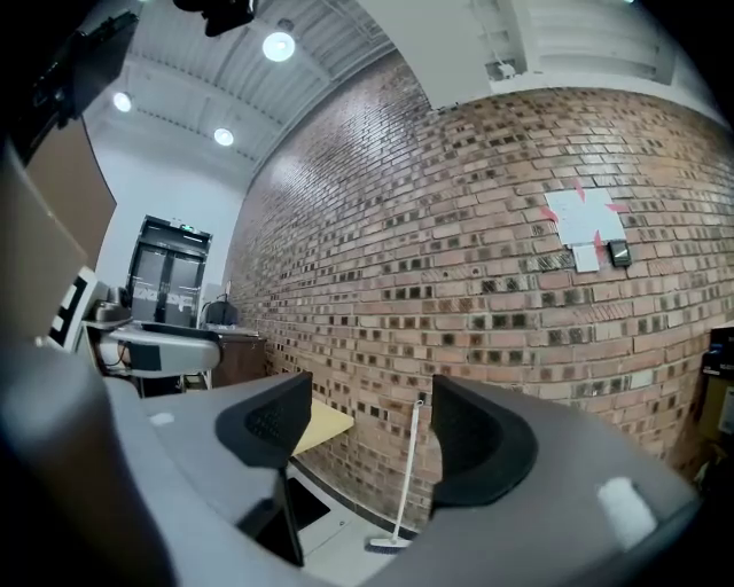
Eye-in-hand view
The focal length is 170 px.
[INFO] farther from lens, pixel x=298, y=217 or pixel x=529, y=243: Pixel x=298, y=217.
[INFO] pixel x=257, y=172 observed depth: 3.96 m.
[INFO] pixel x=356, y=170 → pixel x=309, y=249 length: 0.66 m.
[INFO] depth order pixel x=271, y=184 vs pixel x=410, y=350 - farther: Pixel x=271, y=184.
